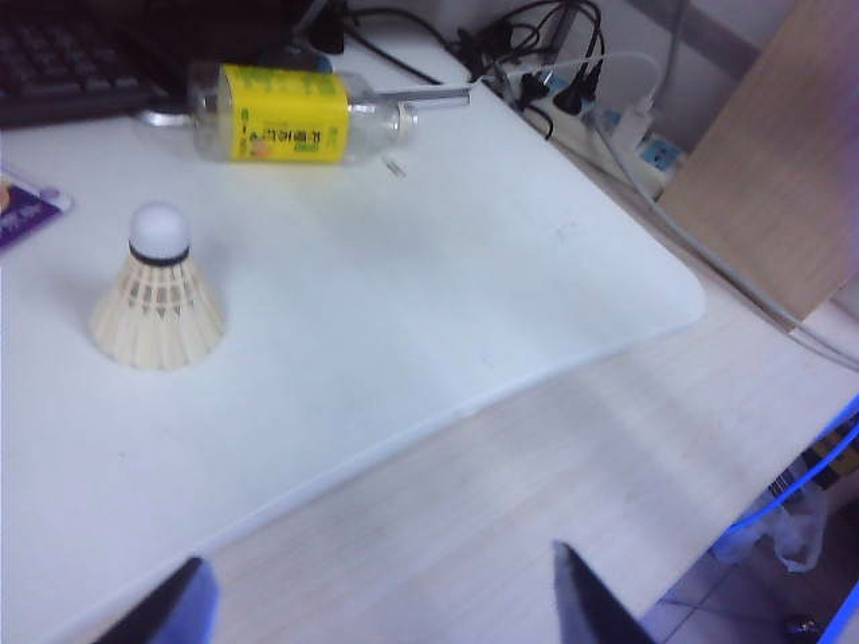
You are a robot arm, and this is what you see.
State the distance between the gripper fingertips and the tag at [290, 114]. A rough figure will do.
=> 398 mm
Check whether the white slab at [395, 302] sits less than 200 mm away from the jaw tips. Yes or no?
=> No
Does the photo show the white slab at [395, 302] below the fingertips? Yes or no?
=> No
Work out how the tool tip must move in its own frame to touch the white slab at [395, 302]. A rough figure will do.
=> 24 mm left, 107 mm down, 300 mm forward
